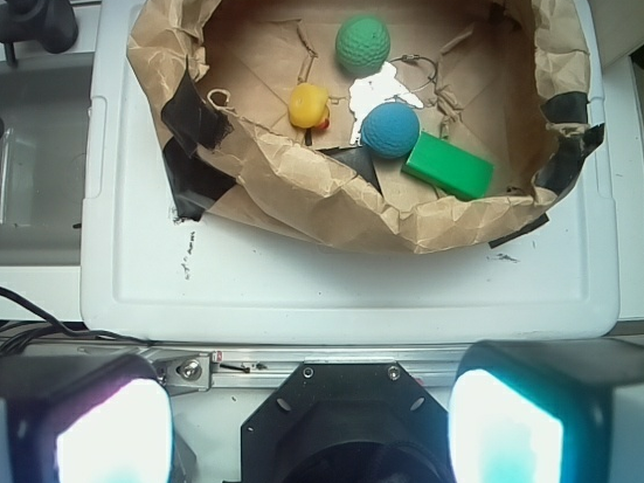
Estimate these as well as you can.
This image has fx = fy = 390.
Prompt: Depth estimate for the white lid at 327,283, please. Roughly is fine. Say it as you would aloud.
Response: Twenty-eight centimetres.

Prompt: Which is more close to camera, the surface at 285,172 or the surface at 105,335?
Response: The surface at 285,172.

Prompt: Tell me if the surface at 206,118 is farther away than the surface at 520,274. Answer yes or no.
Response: No.

